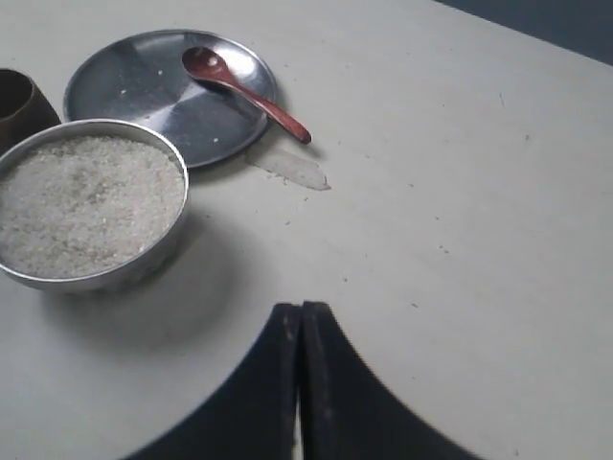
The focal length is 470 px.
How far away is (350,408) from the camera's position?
0.072m

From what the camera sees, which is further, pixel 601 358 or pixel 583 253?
pixel 583 253

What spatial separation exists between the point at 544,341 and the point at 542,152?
20.1 centimetres

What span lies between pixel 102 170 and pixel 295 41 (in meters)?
0.294

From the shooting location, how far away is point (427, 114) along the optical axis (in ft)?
1.618

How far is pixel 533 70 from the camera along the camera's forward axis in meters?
0.548

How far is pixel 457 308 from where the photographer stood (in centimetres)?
36.4

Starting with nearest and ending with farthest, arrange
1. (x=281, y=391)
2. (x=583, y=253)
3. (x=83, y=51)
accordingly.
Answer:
(x=281, y=391) < (x=583, y=253) < (x=83, y=51)

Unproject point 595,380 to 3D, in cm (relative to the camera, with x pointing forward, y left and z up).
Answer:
(33.7, -20.5, -12.1)

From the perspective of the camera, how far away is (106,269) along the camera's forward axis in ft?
0.951

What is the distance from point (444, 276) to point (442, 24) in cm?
36.1

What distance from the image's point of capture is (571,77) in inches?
21.45

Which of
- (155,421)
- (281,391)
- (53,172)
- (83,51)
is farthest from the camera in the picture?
(83,51)

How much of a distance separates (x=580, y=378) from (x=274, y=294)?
227 millimetres

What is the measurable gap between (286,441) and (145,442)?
277 millimetres

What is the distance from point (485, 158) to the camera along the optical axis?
460 millimetres

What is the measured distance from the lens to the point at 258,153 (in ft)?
1.461

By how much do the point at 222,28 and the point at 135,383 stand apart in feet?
1.350

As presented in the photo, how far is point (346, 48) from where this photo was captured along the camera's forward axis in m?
0.551

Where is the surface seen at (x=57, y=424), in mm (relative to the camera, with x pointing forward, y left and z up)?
(300, 156, -134)

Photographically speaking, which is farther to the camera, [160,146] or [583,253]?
[583,253]

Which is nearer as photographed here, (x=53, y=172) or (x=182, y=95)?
(x=53, y=172)

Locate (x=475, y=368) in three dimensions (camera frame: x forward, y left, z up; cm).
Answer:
(33.7, -12.1, -11.2)
